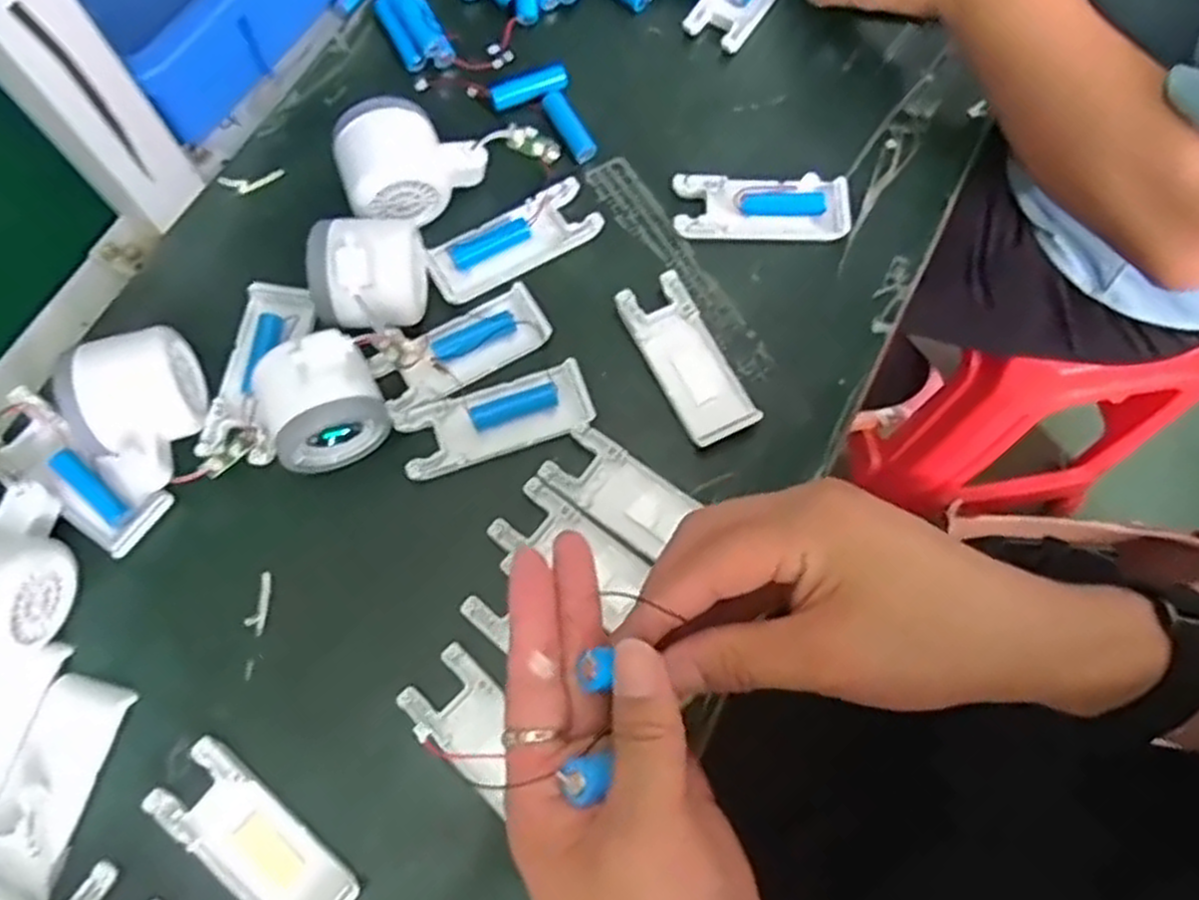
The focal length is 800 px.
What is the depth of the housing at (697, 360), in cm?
44.9
